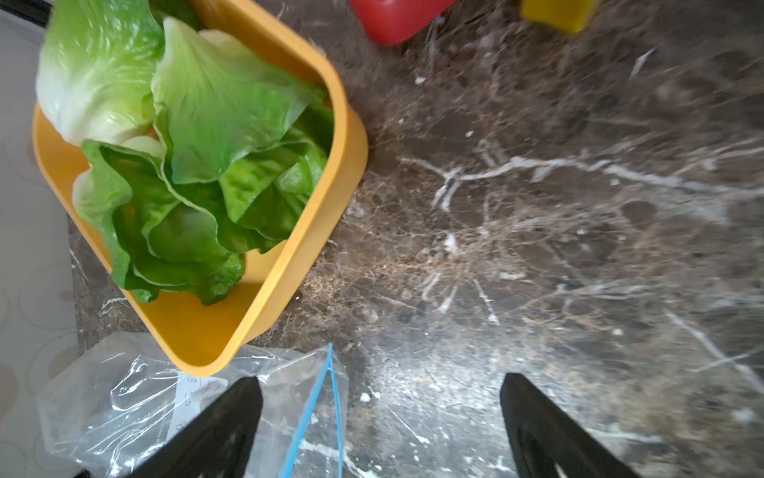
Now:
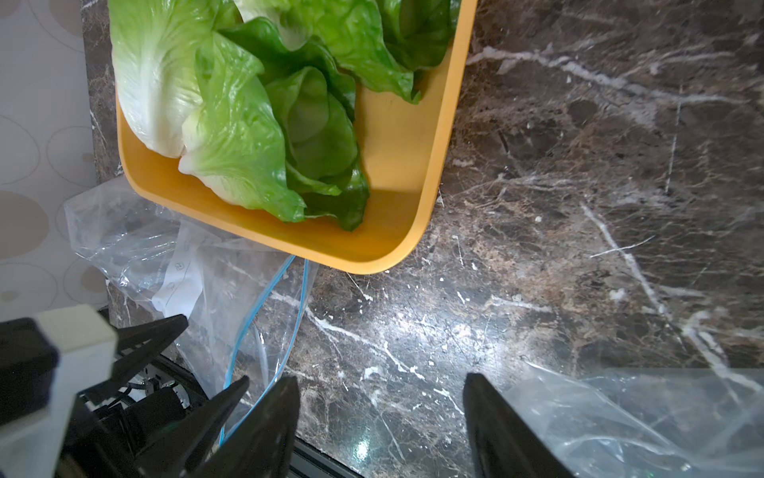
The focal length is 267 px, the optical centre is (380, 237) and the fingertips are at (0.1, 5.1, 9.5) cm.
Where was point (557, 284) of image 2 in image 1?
[661, 407]
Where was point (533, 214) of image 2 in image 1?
[610, 326]
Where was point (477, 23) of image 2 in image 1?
[499, 135]
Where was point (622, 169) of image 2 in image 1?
[704, 270]
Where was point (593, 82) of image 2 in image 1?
[644, 183]
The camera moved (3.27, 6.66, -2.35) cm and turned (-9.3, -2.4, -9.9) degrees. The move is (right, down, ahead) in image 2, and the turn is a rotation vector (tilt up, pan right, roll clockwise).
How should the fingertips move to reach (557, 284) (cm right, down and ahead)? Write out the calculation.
Same point in image 1: (661, 407)
Lens distortion: small
Corrected for the turn = (661, 407) rotated by (9.3, 2.4, 9.9) degrees = (628, 399)
Disparity in y = 399 - 284 = 115 px
Pixels from centre = 399 - 237 = 162 px
Depth = (focal length × move down - pixels from centre × move ahead) / disparity = (267 × 6.66 - 162 × (-2.35)) / 115 = (1778.22 - (-380.7)) / 115 = 2158.92 / 115 = 18.8 cm
Right of the camera ≈ 12.4 cm
Down from the camera ≈ 3.1 cm
Offset = (right, down, depth) - fingertips = (12.4, 3.1, 18.8) - (0.1, 5.1, 9.5) = (12.3, -2.0, 9.3) cm
Is that point where the fingertips would close? no
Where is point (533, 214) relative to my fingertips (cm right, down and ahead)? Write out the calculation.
Same point in image 1: (610, 326)
Lens distortion: small
Corrected for the turn = (610, 326) rotated by (9.3, 2.4, 9.9) degrees = (602, 320)
Disparity in y = 320 - 214 = 106 px
Pixels from centre = 320 - 237 = 83 px
Depth = (focal length × move down - pixels from centre × move ahead) / disparity = (267 × 6.66 - 83 × (-2.35)) / 106 = (1778.22 - (-195.05)) / 106 = 1973.27 / 106 = 18.6 cm
Right of the camera = (x - centre x) × depth / focal length = (533 - 380) × 18.6 / 267 = 10.7 cm
Down from the camera = (y - centre y) × depth / focal length = (214 - 237) × 18.6 / 267 = -1.6 cm
Offset = (right, down, depth) - fingertips = (10.7, -1.6, 18.6) - (0.1, 5.1, 9.5) = (10.6, -6.7, 9.1) cm
Is that point where the fingertips would close? no
